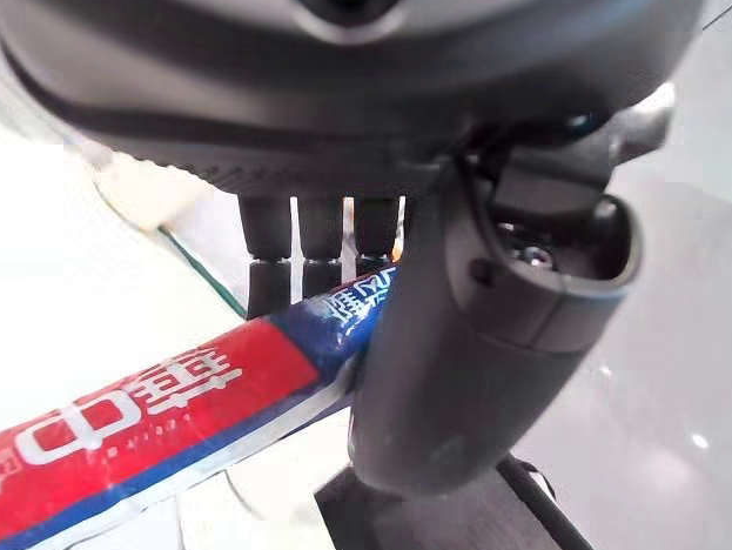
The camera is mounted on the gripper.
Operator: How far does the camera sit from point column 247, row 497? Roughly is fine.
Robot: About 0.22 meters.
Operator: depth from camera for point column 534, row 225
Roughly is fine.
Robot: About 0.06 meters.
Operator: point column 376, row 428 further than 0.13 meters from cam
Robot: Nope.
